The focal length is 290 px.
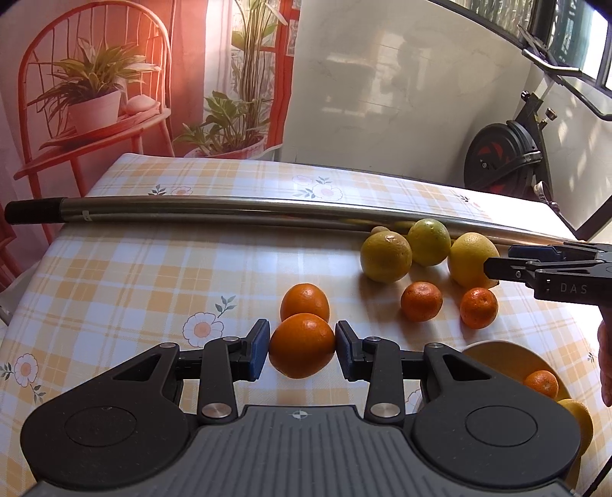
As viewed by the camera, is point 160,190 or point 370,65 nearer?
point 160,190

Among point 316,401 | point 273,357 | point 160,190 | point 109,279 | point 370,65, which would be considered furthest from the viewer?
point 370,65

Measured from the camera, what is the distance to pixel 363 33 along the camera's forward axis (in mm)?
930

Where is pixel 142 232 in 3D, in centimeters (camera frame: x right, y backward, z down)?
(-16.1, -26.0, -2.7)

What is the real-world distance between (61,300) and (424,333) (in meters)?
0.323

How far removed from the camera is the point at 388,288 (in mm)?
253

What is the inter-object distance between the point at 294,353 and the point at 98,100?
717 mm

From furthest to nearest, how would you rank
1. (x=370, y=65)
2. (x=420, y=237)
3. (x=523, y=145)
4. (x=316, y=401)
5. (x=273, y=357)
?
(x=370, y=65), (x=523, y=145), (x=420, y=237), (x=316, y=401), (x=273, y=357)

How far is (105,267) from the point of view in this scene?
0.728 feet

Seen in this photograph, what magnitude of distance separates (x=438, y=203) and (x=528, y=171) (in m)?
0.912

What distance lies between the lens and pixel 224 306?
0.714ft

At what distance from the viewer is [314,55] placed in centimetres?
100.0

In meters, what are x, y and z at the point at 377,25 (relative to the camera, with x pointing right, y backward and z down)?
(0.332, -0.900, -1.010)

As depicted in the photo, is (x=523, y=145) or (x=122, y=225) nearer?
(x=122, y=225)

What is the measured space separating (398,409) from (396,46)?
4.604 feet

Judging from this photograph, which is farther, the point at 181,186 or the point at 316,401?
the point at 181,186

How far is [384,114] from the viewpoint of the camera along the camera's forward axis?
122.3 cm

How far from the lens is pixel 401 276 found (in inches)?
9.44

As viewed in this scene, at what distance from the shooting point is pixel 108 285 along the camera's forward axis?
8.26 inches

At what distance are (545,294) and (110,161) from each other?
0.844 metres

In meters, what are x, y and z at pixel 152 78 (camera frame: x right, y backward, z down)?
(-0.378, -0.549, -0.459)

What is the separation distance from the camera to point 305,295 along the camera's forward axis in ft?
0.647

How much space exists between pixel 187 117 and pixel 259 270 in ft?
2.298
